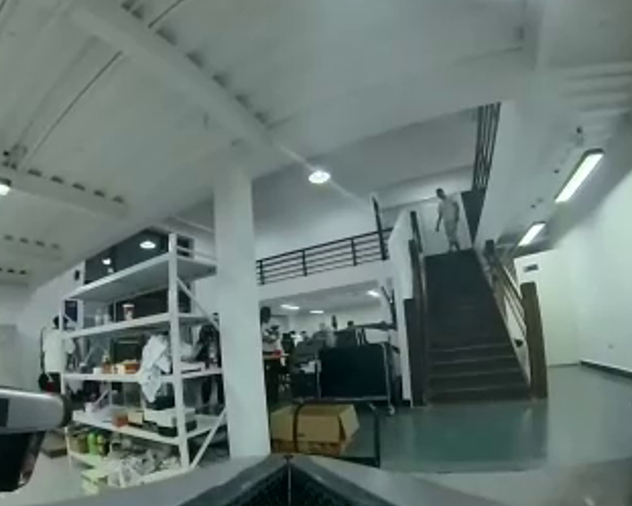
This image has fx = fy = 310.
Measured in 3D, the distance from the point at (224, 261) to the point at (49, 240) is 3.4m.
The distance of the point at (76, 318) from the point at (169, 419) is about 5.4m.
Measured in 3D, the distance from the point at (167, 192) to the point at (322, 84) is 1.8m.
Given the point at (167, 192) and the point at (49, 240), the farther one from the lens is the point at (49, 240).
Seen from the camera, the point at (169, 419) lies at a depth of 1.7m.
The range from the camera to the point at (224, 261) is 2.4m.
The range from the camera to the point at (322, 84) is 2.1m.
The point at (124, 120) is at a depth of 2.1m.
